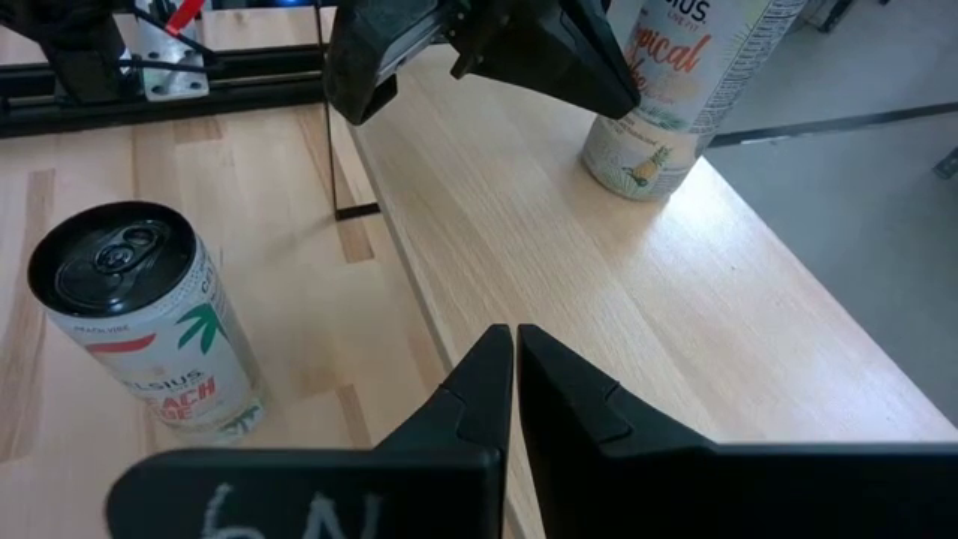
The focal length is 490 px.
> I'm wondering whether the black-topped can is less wide than 0.9 inches. Format: JSON
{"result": false}
